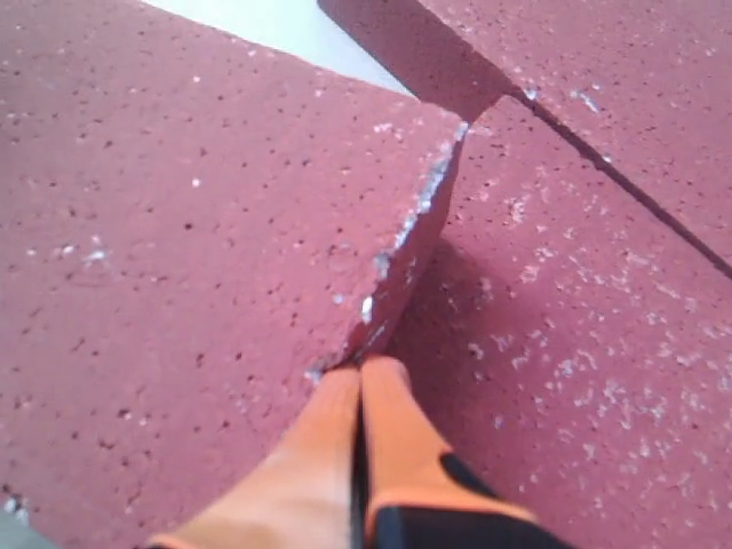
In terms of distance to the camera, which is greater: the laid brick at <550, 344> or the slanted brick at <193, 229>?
The laid brick
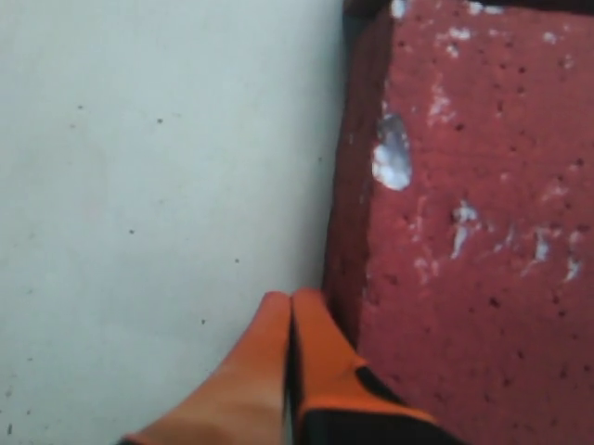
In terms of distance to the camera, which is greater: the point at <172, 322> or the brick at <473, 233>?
The point at <172, 322>
